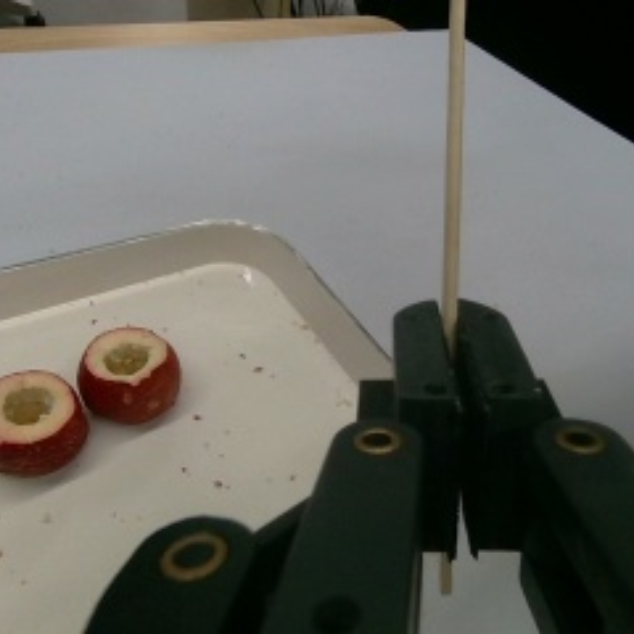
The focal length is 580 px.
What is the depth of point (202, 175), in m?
0.30
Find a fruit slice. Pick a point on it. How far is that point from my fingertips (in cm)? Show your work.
Where the fingertips would meet: pixel (435, 355), depth ≈ 11.4 cm
Fruit slice: pixel (25, 418), depth ≈ 16.5 cm
Forward = object depth − fingertip depth = 16.5 − 11.4 = 5.1 cm
Right of the fingertips ≈ -11.4 cm
Down from the fingertips ≈ 2.2 cm
Distance = √(forward² + right² + down²) = √(5.1² + (-11.4)² + 2.2²) = 12.7 cm
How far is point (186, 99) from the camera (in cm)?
35.6
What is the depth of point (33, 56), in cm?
35.6
